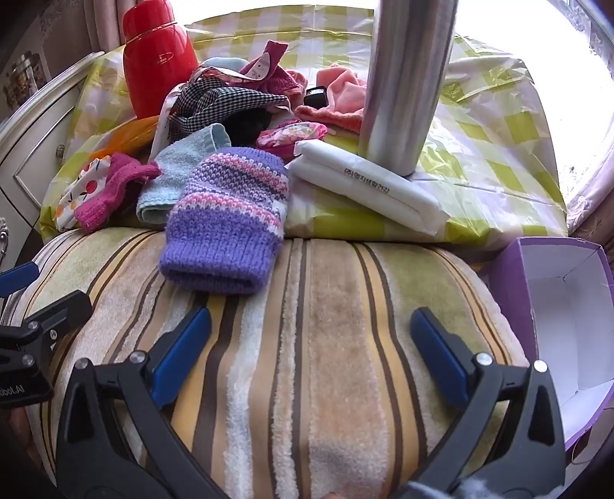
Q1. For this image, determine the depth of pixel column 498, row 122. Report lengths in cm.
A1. 27.0 cm

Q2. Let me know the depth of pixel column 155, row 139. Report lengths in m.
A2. 0.209 m

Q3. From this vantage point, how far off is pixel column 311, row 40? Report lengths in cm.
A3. 40.7 cm

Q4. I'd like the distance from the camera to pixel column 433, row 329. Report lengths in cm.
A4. 8.4 cm

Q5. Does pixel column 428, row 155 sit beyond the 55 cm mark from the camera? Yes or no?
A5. no

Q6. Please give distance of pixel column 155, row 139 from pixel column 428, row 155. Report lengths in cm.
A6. 31.2 cm

